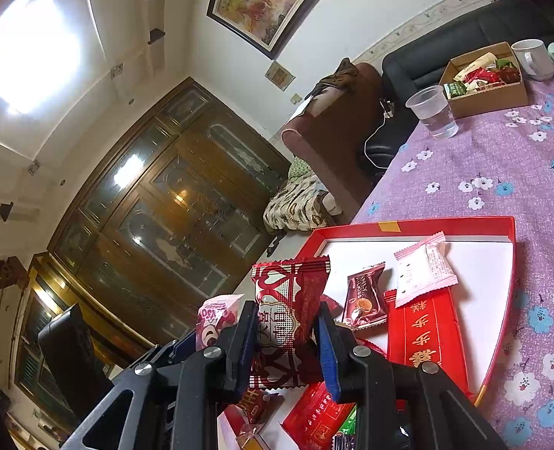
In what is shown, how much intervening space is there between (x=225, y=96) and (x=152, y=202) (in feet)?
6.098

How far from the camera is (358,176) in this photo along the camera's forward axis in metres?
1.332

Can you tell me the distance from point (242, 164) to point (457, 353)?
330.6 centimetres

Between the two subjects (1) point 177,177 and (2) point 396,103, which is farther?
(1) point 177,177

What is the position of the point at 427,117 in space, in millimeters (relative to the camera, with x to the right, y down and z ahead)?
(231, -175, 282)

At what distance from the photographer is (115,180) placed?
101.36 inches

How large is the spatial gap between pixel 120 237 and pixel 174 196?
92.3cm

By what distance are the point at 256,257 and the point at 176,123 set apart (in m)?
2.250

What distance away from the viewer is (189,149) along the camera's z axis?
294.6 centimetres

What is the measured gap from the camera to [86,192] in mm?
2400

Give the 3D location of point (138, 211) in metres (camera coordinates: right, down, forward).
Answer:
(-1.815, -0.220, 2.683)

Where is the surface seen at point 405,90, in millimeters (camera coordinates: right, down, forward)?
(800, -884, 1152)

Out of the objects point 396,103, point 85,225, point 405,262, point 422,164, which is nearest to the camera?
point 405,262

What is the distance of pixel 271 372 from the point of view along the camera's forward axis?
0.307 ft

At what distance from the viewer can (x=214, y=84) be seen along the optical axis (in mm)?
2949

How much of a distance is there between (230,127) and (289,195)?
1566mm

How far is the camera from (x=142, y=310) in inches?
103.46

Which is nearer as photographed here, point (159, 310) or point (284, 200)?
point (284, 200)

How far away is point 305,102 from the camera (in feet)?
4.194

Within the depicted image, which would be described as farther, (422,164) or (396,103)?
(396,103)

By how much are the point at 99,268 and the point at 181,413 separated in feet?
11.146

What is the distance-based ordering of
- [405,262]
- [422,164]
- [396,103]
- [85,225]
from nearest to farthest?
[405,262], [422,164], [396,103], [85,225]

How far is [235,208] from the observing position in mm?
3142
